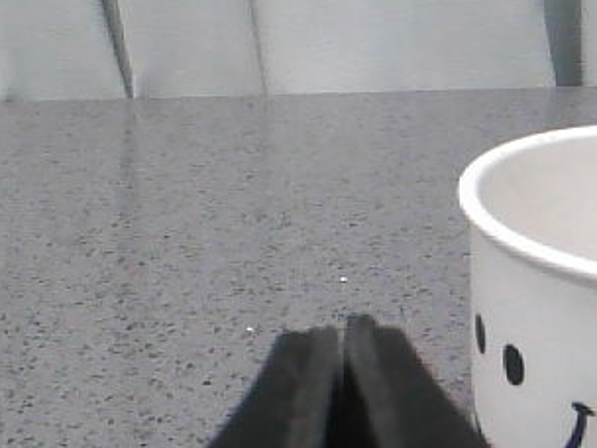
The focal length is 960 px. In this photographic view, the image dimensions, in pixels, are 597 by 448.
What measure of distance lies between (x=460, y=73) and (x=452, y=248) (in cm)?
25.2

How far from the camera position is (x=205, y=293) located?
0.358m

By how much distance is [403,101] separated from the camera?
23.16 inches

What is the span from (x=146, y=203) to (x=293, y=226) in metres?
0.079

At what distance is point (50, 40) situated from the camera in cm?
61.2

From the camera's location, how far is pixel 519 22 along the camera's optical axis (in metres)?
0.592

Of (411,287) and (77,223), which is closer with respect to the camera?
(411,287)

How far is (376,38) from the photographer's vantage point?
1.986ft

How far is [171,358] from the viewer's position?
1.036 ft

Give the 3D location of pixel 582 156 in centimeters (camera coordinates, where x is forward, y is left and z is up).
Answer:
(24.0, -7.2, 1.7)

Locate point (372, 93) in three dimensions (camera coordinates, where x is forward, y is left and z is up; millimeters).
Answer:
(607, -47, 83)

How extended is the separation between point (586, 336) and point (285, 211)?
0.855 feet

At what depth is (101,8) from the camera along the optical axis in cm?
60.4

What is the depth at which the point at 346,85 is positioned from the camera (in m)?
0.620

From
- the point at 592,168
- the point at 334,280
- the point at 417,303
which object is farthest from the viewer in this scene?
the point at 334,280

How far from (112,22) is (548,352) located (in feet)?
1.588

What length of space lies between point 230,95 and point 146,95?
2.15 inches

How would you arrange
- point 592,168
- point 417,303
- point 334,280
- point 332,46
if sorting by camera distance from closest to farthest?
1. point 592,168
2. point 417,303
3. point 334,280
4. point 332,46

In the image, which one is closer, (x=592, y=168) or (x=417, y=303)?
(x=592, y=168)

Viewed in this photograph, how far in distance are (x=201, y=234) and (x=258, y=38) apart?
24.0 centimetres

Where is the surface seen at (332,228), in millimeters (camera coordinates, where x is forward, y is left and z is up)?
(409, -15, -2)

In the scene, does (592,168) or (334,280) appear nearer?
(592,168)

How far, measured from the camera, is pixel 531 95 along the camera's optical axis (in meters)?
0.588
